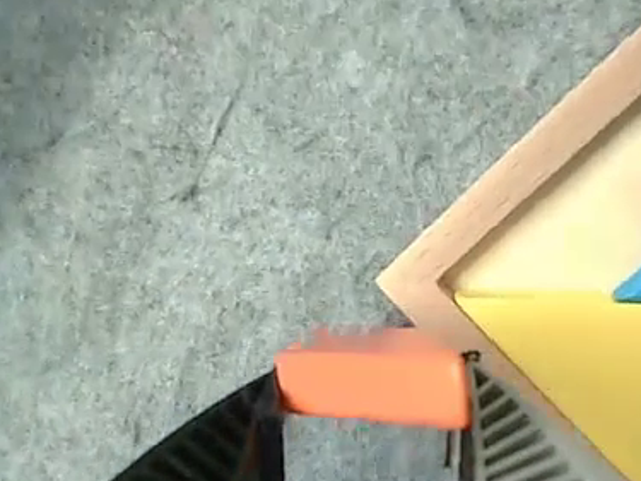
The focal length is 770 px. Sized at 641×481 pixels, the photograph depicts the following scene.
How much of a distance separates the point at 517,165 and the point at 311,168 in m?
0.048

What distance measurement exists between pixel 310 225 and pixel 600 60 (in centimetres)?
7.3

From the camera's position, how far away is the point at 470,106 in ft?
0.565

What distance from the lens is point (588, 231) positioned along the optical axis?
16.7cm

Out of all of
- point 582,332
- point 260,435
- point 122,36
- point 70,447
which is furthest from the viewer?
point 70,447

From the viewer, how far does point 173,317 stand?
0.649ft

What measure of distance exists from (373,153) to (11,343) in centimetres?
11.3

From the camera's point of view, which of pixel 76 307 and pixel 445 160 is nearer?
pixel 445 160

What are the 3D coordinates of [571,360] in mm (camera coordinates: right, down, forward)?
(54, 26, 165)

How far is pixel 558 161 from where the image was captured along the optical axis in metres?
0.161

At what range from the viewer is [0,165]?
0.203 metres

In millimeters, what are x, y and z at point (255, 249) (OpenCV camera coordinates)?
(-16, 2, 189)

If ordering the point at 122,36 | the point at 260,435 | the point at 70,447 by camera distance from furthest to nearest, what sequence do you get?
the point at 70,447 → the point at 122,36 → the point at 260,435

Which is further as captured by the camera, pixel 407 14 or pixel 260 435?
pixel 407 14

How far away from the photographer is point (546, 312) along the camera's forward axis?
6.50 inches

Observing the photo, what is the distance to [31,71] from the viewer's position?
19.7cm

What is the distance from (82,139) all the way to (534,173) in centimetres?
11.1

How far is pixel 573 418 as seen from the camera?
16.7 centimetres

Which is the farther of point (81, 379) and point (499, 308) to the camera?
point (81, 379)

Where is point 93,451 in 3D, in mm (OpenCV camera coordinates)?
(-62, 58, 210)

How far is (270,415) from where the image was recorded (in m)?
0.117

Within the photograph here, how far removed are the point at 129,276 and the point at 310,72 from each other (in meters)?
0.070

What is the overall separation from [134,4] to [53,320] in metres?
0.084
